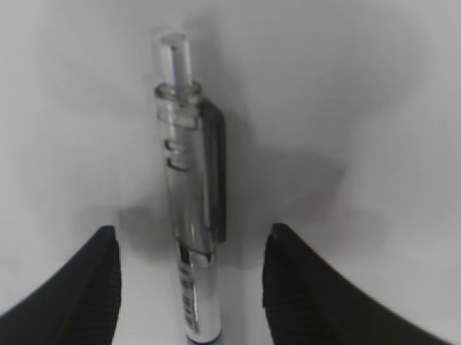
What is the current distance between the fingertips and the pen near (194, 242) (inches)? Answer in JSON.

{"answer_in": 0.4}

